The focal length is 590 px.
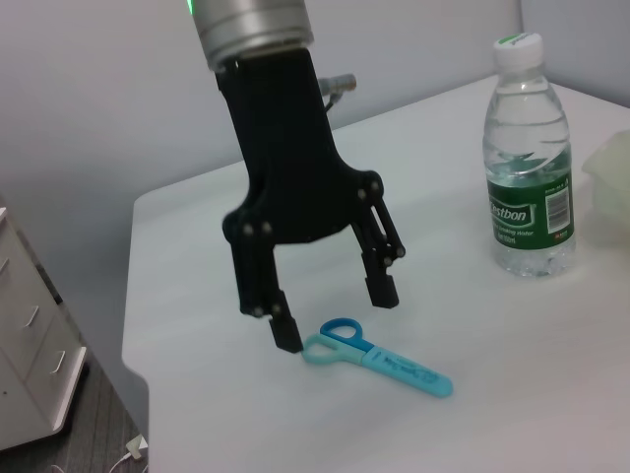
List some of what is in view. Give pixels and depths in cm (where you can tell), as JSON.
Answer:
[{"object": "scissors", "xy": [379, 356], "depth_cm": 42.3}, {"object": "water bottle", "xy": [528, 186]}]

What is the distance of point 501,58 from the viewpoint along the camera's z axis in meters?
0.400

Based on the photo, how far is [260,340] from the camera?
1.598ft

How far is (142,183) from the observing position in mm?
860

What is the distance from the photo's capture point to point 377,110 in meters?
0.916

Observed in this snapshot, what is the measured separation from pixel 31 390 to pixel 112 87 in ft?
3.696

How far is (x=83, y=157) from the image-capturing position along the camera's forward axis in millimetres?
818

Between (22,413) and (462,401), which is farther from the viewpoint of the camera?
(22,413)

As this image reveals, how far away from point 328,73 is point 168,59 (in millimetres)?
225

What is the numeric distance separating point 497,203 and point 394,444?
196mm

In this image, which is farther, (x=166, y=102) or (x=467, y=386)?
(x=166, y=102)

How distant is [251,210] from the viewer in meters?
0.315

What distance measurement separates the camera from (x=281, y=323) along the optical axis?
0.343 m

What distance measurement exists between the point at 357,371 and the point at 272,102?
8.32 inches

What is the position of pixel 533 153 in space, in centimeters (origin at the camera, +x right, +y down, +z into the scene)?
(14.7, -5.9, 41.6)

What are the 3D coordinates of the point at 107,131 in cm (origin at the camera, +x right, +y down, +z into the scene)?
(-29.0, -14.4, 81.3)

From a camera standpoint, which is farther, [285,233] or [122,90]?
[122,90]

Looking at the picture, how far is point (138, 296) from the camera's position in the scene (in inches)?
23.75
